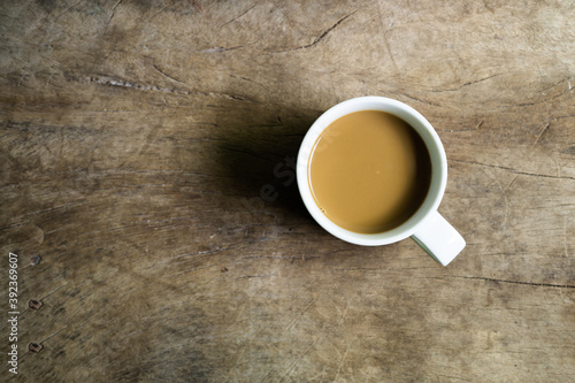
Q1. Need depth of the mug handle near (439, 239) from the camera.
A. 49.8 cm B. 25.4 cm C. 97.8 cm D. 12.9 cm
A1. B.

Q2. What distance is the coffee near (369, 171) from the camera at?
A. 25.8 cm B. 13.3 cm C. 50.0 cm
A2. A.

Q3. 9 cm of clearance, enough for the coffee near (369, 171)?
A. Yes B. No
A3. A.

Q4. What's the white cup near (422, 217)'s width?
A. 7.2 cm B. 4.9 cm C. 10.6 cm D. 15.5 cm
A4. A.

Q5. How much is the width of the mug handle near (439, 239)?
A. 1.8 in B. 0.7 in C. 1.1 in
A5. B.

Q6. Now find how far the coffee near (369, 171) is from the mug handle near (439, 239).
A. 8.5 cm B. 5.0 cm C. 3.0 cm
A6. B.

